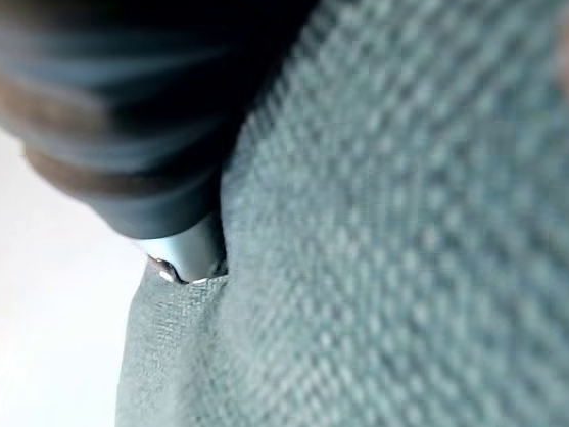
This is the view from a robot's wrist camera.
Give the depth of the surface at (437,351) relative to the camera. Answer in a sentence.
Seen from the camera, the surface at (437,351) lies at a depth of 6.4 centimeters.

Less than 4 centimeters between the lens and the surface at (269,154)?
No

How far is the surface at (269,154) to the surface at (437,351)? Answer in a sentence.
Taking depth into account, the surface at (269,154) and the surface at (437,351) are 5.2 centimeters apart.

Give me the depth of the surface at (502,94). Answer in a sentence.
The range from the camera to the surface at (502,94) is 5.4 centimeters.

